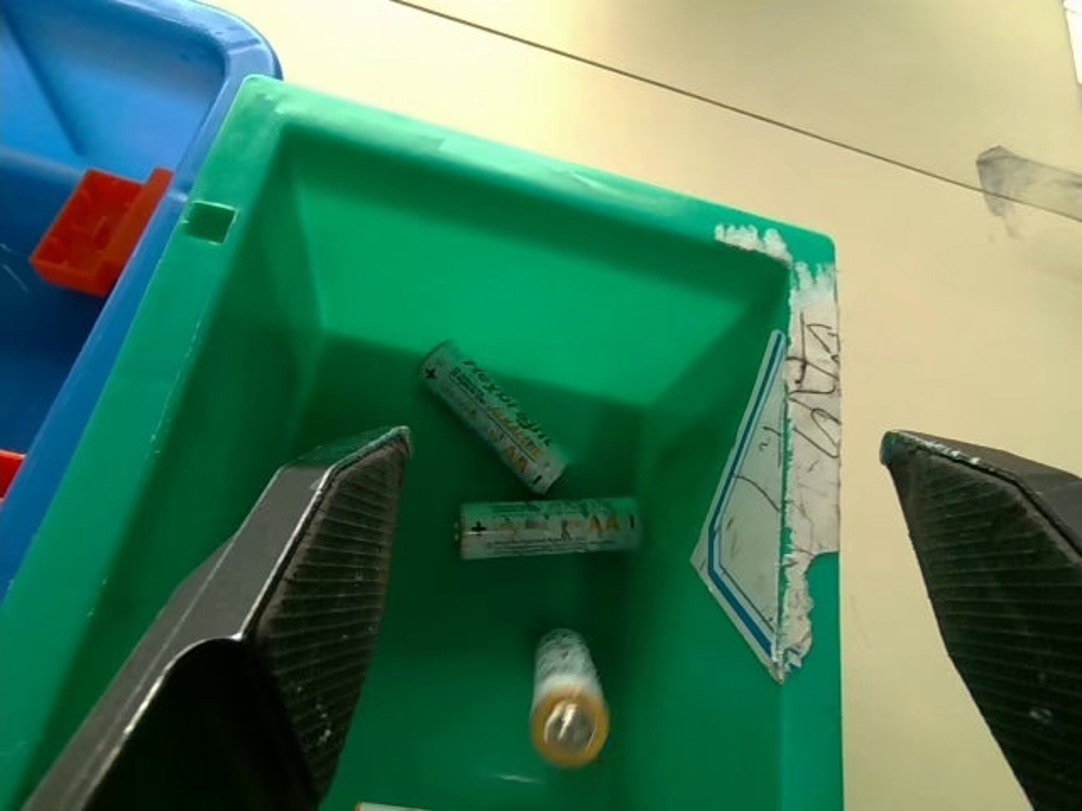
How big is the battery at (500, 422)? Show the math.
Real size ≈ 4.9 cm
Edge pixels: (430, 353), (555, 477)
Size in pixels = √((555 − 430)² + (477 − 353)²) = 176 px
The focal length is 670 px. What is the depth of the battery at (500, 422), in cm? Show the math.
Distance from the camera = focal length × real size ÷ size in pixels = 670 × 4.9 ÷ 176 = 18.7 cm
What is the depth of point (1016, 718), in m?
0.070
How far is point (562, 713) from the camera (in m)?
0.139
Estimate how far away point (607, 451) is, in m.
0.201
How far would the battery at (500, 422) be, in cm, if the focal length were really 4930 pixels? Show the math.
Distance from the camera = focal length × real size ÷ size in pixels = 4930 × 4.9 ÷ 176 = 137.3 cm
